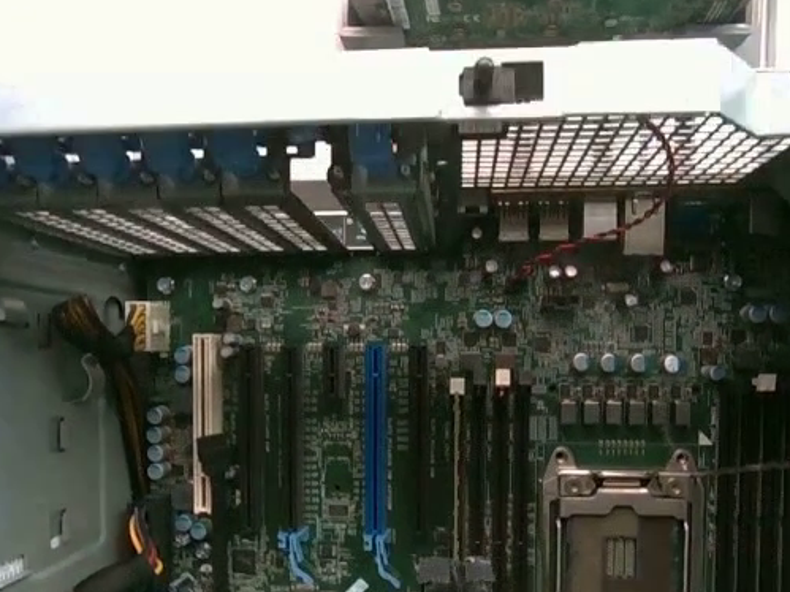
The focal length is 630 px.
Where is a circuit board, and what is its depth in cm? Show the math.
Position in the image: (474, 21)
Opposite edges: (393, 22), (719, 22)
Apparent size = 719 - 393 = 326 px
Physical size ≈ 14.3 cm
Distance = focal length · physical size / apparent size = 630 · 14.3 / 326 = 27.6 cm
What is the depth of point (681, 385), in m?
0.294
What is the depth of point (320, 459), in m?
0.309
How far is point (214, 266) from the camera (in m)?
0.309
